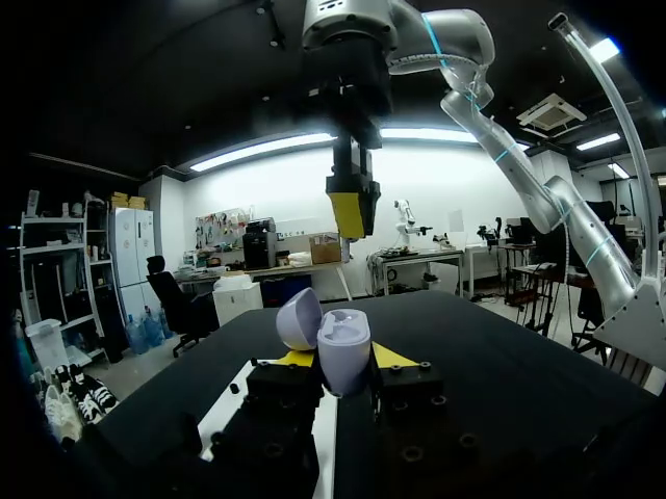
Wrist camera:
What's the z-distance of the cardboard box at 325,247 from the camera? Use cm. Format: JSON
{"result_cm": 247.3}
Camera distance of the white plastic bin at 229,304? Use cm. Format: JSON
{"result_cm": 198.6}
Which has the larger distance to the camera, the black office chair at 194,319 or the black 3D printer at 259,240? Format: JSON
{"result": "black 3D printer"}
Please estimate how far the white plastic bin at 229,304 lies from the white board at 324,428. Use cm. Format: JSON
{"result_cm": 218.2}
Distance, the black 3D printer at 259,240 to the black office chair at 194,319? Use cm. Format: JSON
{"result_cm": 126.1}
